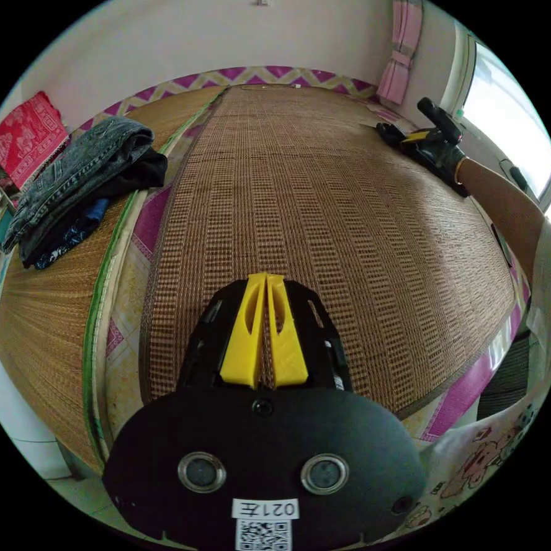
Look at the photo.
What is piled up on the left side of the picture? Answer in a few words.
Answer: A stack of folded clothes
camera-to-woven mat seen at column 341, row 218 minus camera-to-pixel column 379, row 314?
Answer: 58 mm
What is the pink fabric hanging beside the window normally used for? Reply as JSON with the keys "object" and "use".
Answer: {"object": "curtain", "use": "covering a window to block light and give privacy"}
How far apart, point to point, are the woven mat seen at column 341, row 218 and pixel column 379, row 314?
Answer: 149 mm
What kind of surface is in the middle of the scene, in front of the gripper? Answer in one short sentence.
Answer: It is a brown woven mat with a striped pattern.
